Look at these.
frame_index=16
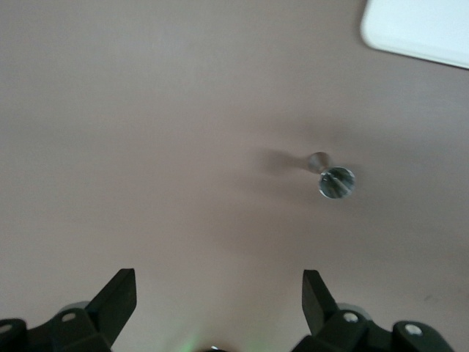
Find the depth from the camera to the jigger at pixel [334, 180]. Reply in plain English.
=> 0.395 m or so.
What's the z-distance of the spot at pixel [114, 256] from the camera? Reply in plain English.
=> The spot at pixel [114, 256] sits about 0.580 m away.
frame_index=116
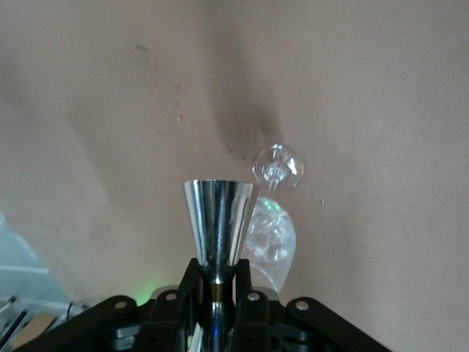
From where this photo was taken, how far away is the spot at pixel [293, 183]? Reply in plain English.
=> I'd say 0.391 m.
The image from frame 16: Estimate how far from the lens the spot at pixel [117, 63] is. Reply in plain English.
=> That's 0.464 m.
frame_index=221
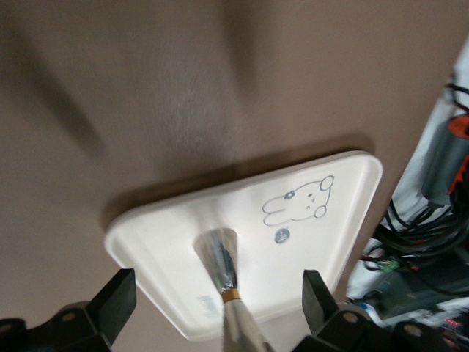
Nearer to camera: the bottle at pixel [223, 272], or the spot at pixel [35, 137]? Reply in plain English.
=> It's the spot at pixel [35, 137].
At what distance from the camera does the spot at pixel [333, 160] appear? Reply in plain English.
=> I'd say 0.210 m.
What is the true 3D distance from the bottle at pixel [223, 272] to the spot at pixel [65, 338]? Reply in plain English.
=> 0.141 m or so.
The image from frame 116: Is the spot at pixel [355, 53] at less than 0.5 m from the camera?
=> Yes
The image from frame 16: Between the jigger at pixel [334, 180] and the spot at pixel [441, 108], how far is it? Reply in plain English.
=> Just about 0.243 m.
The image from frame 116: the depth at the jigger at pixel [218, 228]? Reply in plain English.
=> Maybe 0.134 m.
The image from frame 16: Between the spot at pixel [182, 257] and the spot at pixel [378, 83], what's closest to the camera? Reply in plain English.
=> The spot at pixel [378, 83], by the look of it.
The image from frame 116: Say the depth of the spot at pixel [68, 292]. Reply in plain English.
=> The camera is 0.757 m from the spot at pixel [68, 292].
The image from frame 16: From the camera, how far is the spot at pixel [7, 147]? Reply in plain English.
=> About 0.516 m.
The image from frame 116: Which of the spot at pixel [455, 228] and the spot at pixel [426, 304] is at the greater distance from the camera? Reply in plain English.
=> The spot at pixel [426, 304] is the more distant one.
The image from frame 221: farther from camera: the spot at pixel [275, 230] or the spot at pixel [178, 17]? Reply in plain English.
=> It's the spot at pixel [275, 230].
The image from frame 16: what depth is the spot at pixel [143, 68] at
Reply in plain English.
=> Around 0.465 m.
